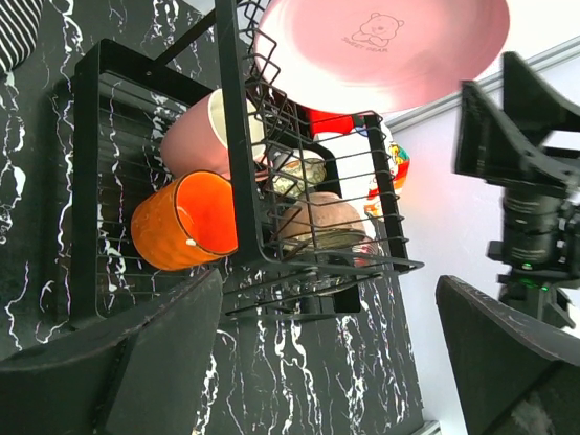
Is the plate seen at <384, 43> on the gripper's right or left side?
right

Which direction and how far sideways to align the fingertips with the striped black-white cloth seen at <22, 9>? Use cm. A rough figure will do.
30 centimeters left

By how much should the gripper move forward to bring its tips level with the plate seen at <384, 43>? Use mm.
~266 millimeters

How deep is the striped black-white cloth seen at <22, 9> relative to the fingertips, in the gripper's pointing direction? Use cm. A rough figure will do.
~33 centimeters

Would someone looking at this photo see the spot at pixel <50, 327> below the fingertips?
yes

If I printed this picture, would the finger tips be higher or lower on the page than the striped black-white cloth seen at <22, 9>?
lower

